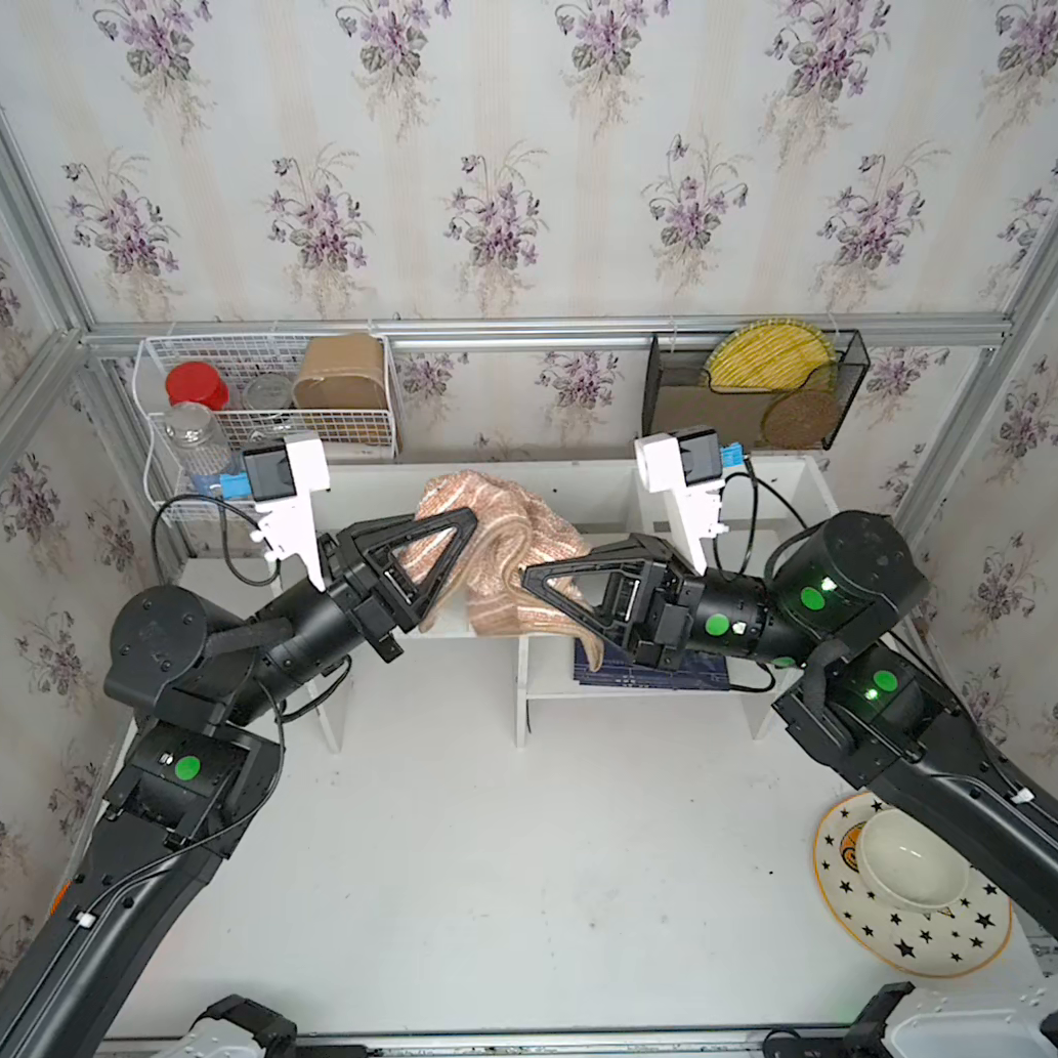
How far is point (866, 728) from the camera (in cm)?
45.7
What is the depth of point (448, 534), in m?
0.493
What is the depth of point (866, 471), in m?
1.163
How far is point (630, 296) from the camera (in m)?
0.969
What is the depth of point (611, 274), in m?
0.948
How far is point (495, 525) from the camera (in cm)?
46.7
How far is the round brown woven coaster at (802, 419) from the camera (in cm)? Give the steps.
Actual size: about 10.6 cm
Endpoints: (761, 419), (842, 419)
Size in pixels = 842 - 761 = 81 px
Focal length: about 750 px
Distance from the camera = focal length * actual size / size in pixels = 750 * 10.6 / 81 = 98.1 cm
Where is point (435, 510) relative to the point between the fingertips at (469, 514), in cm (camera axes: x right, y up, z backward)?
-2.1, 0.1, 1.0
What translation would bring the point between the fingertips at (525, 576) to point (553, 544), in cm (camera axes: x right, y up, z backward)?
1.8, 2.1, 0.1
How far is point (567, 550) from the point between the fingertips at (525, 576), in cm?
3.2
